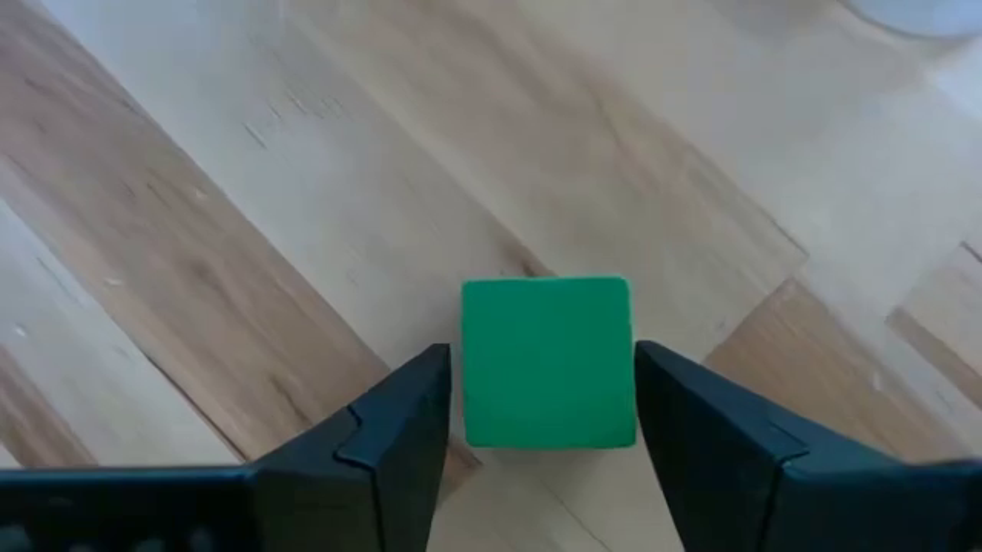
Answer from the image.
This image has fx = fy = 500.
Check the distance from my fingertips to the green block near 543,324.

roughly 16 millimetres

